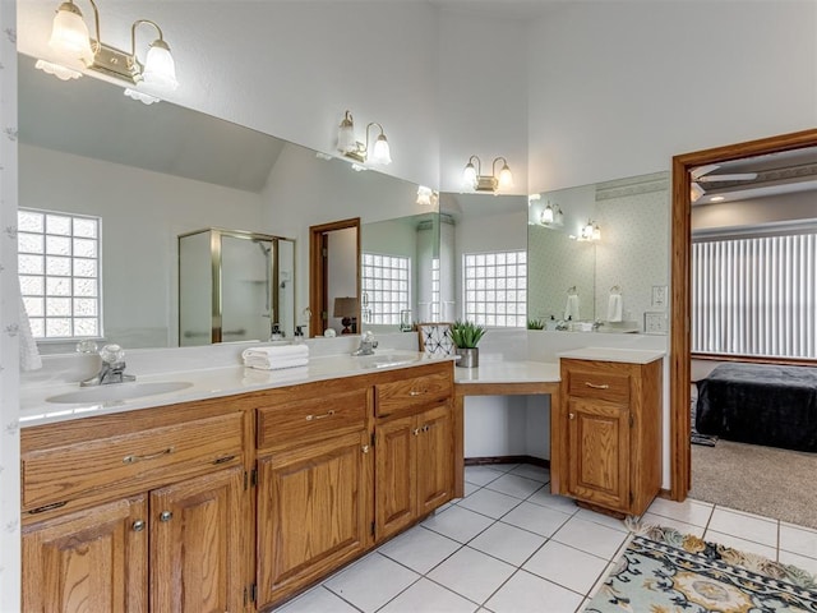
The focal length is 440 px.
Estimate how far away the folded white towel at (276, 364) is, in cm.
195.3
